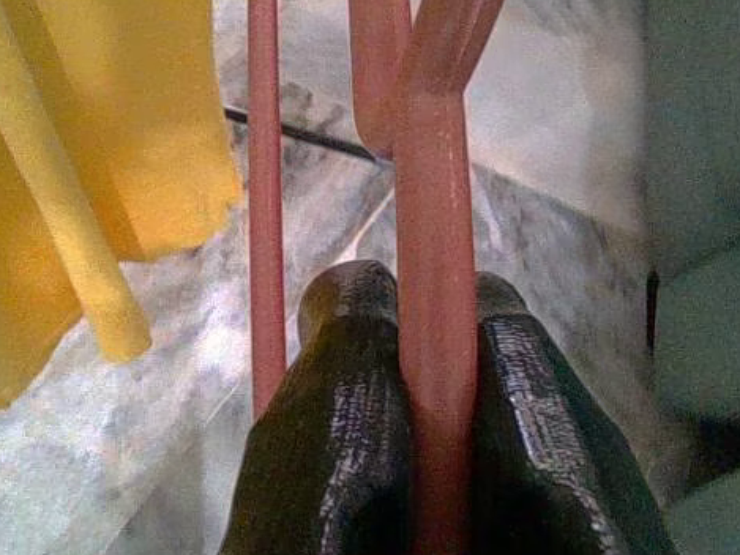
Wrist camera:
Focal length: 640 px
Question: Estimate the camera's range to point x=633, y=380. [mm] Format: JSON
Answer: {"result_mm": 891}

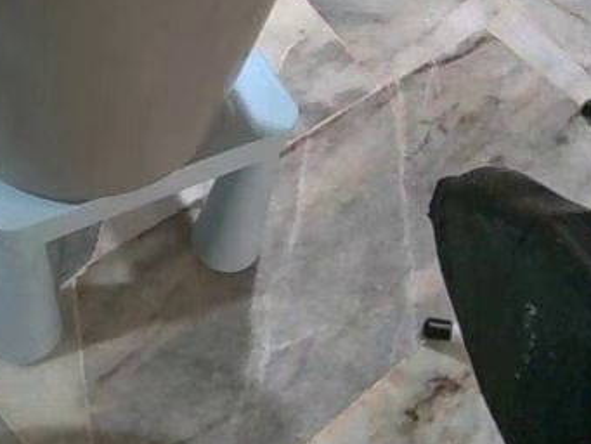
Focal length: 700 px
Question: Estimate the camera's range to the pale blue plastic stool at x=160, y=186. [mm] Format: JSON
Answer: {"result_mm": 620}

